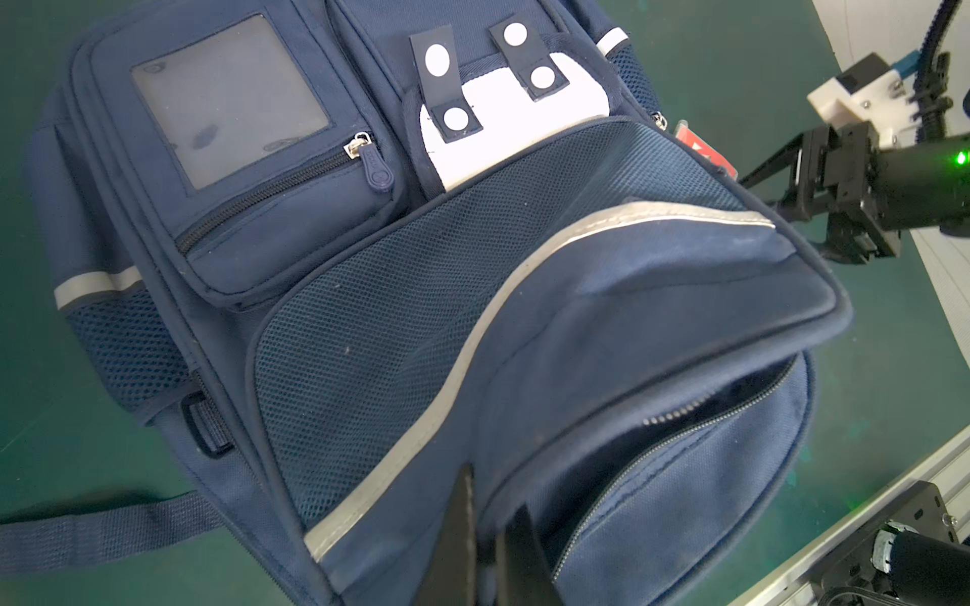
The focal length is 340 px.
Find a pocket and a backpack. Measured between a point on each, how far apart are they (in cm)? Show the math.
Pocket: pixel (254, 150), depth ≈ 19.2 cm
Backpack: pixel (402, 261), depth ≈ 17.2 cm
Difference in the image plane ≈ 10.8 cm
Depth difference = 19.2 - 17.2 = 2.0 cm
Distance = √(difference in the image plane² + depth difference²) = √(10.8² + 2.0²) = 11.0 cm
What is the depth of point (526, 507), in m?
0.076
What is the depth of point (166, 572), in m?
0.195
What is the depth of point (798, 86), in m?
0.422
